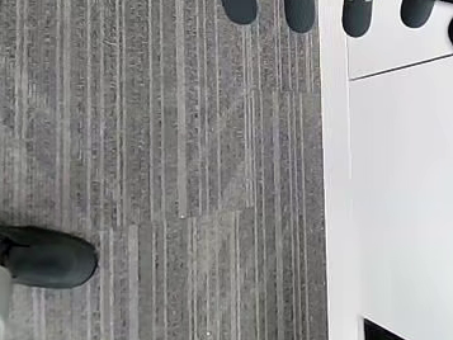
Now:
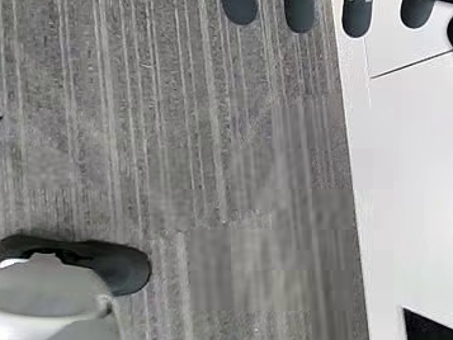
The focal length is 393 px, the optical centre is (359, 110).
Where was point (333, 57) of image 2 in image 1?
[314, 55]
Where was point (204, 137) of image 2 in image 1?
[169, 125]
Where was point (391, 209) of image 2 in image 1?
[361, 216]
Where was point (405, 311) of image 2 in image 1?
[365, 321]
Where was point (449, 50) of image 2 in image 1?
[440, 55]
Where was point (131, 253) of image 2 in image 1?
[75, 243]
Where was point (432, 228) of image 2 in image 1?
[401, 238]
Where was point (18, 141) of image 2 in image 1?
out of view
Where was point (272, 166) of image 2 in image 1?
[239, 161]
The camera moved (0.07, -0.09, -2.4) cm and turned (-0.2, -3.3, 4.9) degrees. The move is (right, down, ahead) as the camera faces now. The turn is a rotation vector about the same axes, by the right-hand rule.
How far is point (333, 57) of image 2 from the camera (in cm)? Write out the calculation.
In image 1: (314, 55)
Lens distortion: small
With the camera's turn undone = (314, 55) rotated by (0.2, 3.3, -4.9) degrees = (332, 57)
Shift in x = 332 - 333 = -1 px, too small to triangulate
Depth by eye ~ 76.3 cm
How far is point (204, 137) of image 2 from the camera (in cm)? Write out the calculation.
In image 1: (169, 125)
Lens distortion: small
With the camera's turn undone = (169, 125) rotated by (0.2, 3.3, -4.9) degrees = (198, 138)
Shift in x = 198 - 204 = -6 px, too small to triangulate
Depth by eye ~ 62.1 cm
